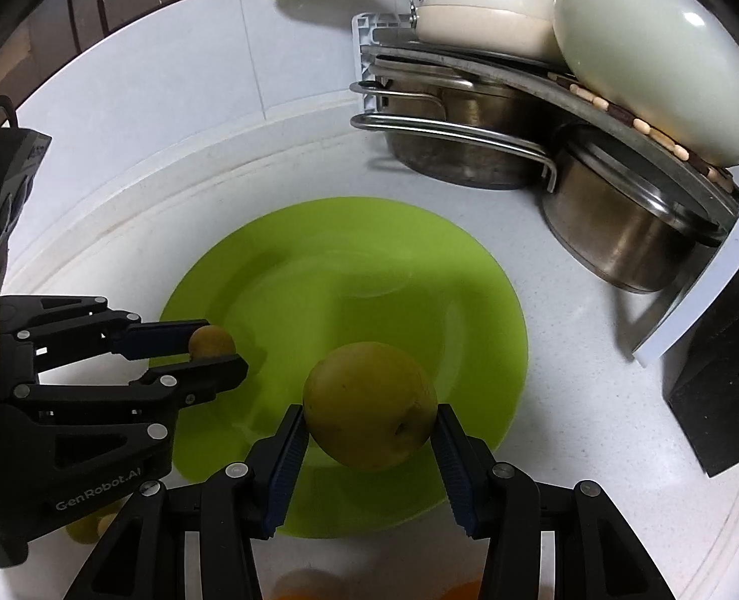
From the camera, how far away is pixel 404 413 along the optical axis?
3.61 inches

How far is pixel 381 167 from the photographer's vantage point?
1.001ft

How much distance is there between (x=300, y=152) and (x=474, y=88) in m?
0.23

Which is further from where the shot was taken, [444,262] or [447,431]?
[444,262]

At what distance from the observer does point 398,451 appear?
93 mm

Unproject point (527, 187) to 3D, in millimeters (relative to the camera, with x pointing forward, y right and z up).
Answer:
(274, 161, 118)

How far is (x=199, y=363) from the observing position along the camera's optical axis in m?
0.12

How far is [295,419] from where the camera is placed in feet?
0.33

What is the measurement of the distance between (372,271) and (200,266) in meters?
0.12

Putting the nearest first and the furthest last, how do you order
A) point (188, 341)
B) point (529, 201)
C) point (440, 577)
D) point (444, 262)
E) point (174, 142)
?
point (440, 577)
point (188, 341)
point (444, 262)
point (529, 201)
point (174, 142)

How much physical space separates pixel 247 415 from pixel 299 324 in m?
0.06

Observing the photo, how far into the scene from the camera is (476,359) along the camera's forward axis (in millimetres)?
148

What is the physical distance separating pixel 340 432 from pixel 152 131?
1.280 ft

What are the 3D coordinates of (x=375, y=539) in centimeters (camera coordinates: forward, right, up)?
(10.7, 0.3, -10.6)

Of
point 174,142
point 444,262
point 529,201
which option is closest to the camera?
point 444,262

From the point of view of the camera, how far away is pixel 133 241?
0.27m

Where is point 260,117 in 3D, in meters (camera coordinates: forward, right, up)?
(0.319, -0.134, 0.231)

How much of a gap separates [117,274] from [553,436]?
0.39 meters

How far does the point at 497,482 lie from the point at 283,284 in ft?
0.56

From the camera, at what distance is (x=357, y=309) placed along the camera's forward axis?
0.18 meters

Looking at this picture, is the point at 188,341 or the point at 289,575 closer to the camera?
the point at 289,575

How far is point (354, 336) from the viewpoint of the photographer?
17.2 cm

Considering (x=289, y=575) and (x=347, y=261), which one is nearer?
(x=289, y=575)
